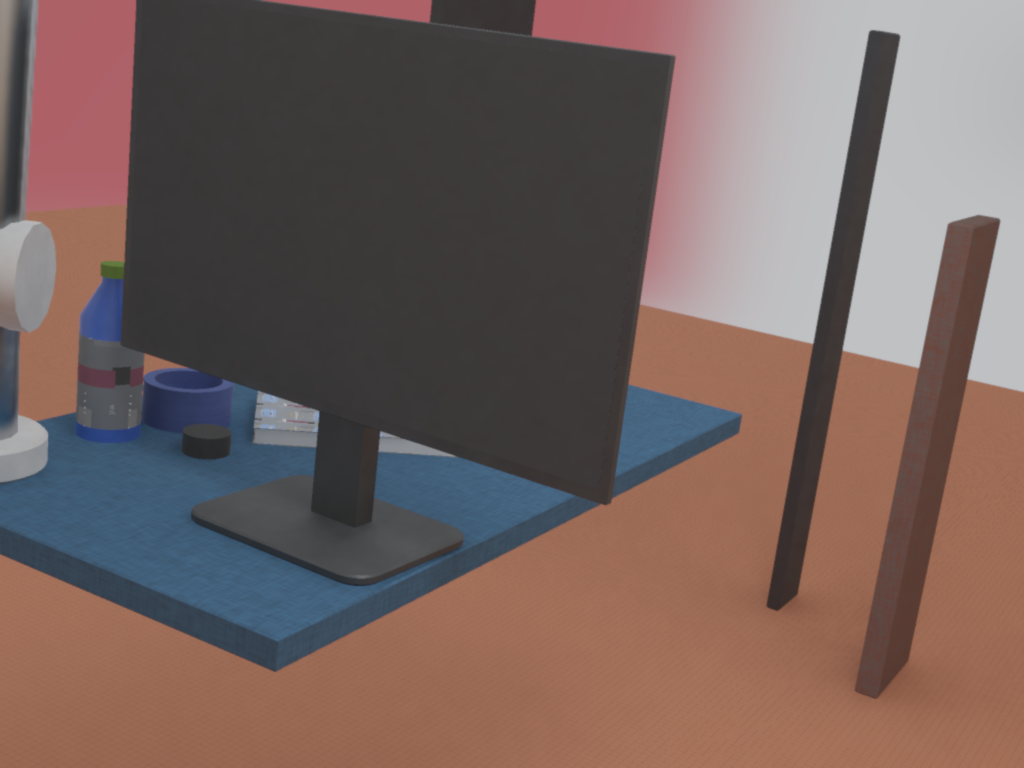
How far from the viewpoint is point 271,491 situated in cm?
137.1

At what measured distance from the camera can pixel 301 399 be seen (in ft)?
4.278

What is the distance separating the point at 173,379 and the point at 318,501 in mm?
369

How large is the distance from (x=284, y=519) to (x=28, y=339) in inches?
142.08

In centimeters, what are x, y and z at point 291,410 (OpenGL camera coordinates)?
(-25.5, -3.1, -160.9)

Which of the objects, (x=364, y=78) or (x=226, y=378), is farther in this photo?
(x=226, y=378)

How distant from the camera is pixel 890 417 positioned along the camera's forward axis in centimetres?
496.6

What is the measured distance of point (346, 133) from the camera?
48.21 inches

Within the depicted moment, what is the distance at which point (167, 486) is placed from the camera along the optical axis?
1.379 metres

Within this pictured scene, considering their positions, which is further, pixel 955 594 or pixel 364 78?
pixel 955 594

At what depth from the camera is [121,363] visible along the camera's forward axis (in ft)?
4.801

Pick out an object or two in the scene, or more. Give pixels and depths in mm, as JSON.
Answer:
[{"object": "cap", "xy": [206, 441], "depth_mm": 1463}]

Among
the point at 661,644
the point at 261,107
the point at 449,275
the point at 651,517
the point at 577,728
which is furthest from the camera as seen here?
the point at 651,517

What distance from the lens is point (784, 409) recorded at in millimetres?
4900

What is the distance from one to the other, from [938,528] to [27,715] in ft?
8.211

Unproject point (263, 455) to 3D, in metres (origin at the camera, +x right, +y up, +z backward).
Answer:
(-0.268, -0.077, -1.503)

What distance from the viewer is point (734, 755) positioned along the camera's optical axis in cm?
250.2

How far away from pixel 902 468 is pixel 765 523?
1.068m
